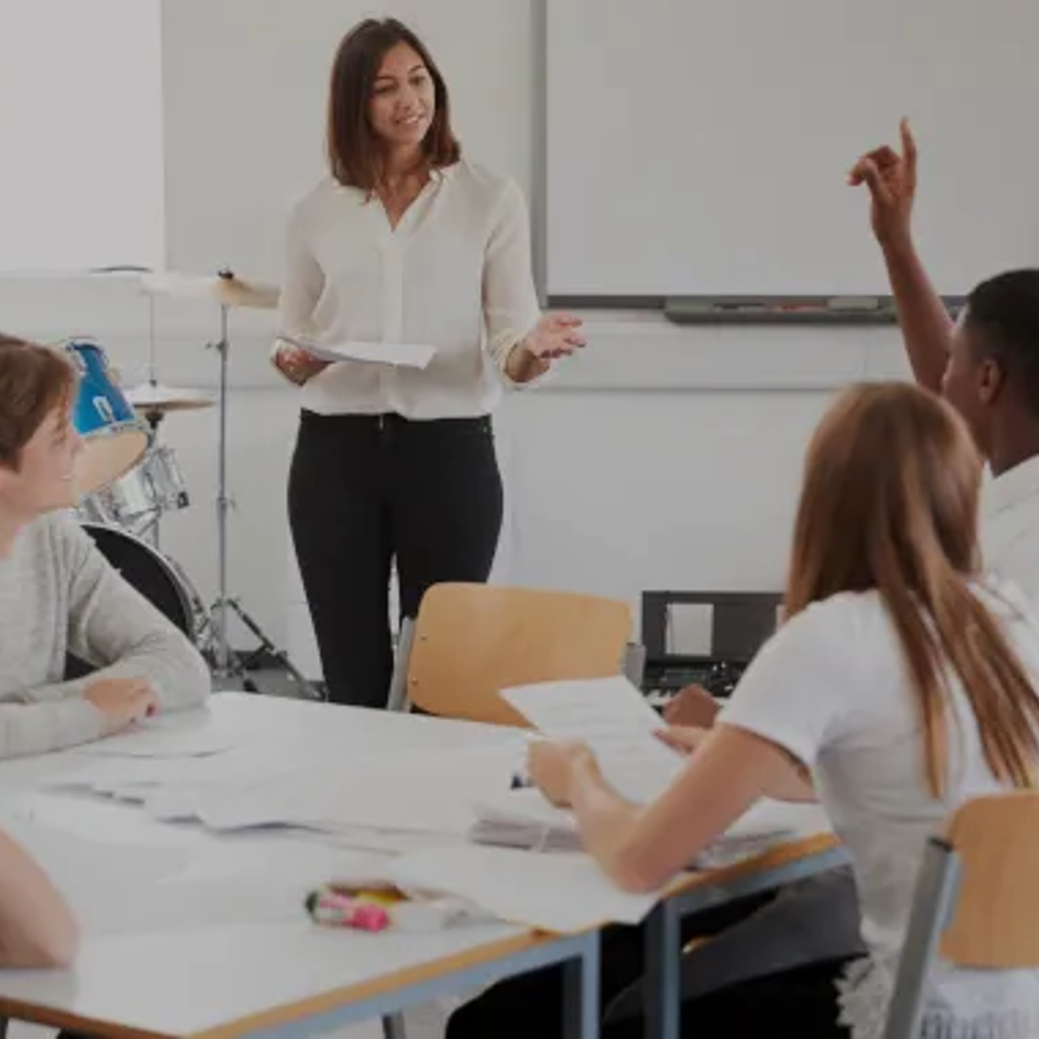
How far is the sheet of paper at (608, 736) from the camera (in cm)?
283.2
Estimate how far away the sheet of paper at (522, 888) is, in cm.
235.0
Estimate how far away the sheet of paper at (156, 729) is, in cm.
298.8
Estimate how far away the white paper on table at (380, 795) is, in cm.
269.3
